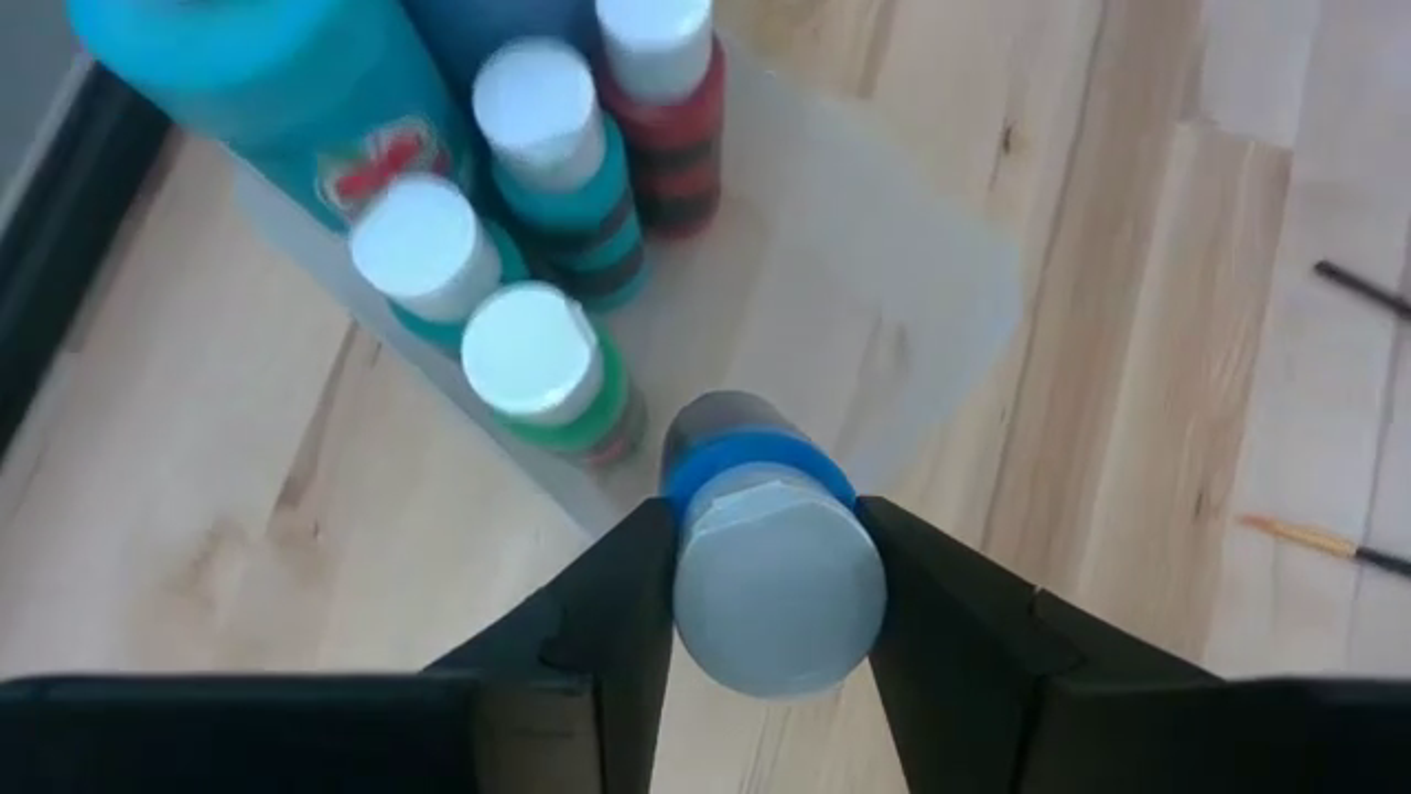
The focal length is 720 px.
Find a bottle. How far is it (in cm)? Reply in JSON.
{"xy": [556, 144], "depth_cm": 15.7}
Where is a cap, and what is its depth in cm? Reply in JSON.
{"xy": [424, 250], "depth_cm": 14.9}
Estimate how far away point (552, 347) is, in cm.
14.4
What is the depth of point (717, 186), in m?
0.23
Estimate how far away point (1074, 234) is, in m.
0.26
